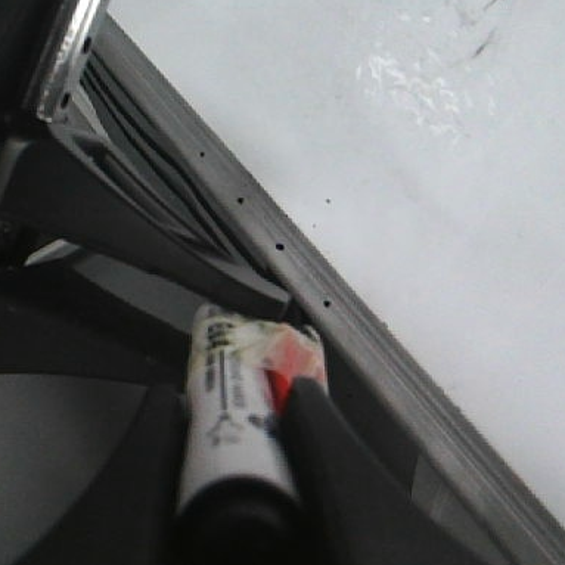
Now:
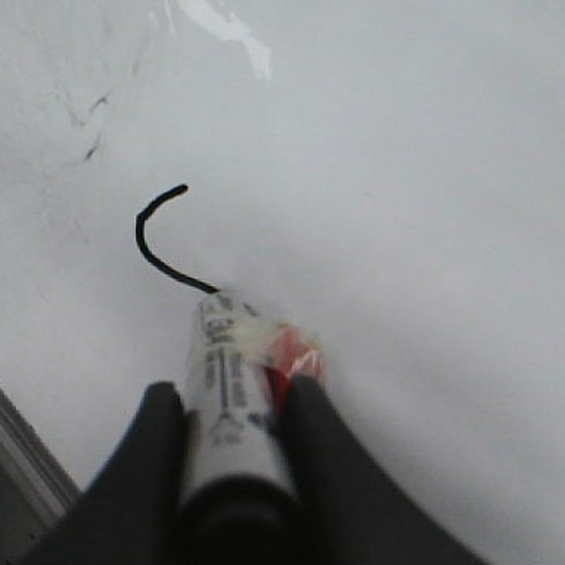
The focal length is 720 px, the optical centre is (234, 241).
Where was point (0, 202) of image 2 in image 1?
[370, 110]
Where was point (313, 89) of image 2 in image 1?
out of view
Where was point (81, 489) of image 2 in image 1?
[440, 383]
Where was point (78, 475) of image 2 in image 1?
[437, 370]
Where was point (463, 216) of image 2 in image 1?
out of view
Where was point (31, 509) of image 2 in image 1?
[383, 401]
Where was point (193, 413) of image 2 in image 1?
on the gripper
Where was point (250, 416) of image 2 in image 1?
moved
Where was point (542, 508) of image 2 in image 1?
out of view
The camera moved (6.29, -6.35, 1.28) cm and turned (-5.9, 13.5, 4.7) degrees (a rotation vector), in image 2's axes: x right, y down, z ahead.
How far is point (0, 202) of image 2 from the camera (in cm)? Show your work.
Match in image 1: (370, 110)
Lens distortion: small
Corrected for the turn = (370, 110) rotated by (5.9, -13.5, -4.7) degrees = (186, 30)
Shift in x = 186 - 0 = 186 px
Pixels from centre = 186 - 234 = -48 px
Depth = (focal length * move right - pixels from centre * move ahead) / shift = (720 * 6.29 - (-48) * 1.28) / 186 = (4528.8 - (-61.44)) / 186 = 4590.24 / 186 = 24.7 cm
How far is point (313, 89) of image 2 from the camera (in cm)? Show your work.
Match in image 1: out of view, so can't triangulate
Depth: about 18.9 cm
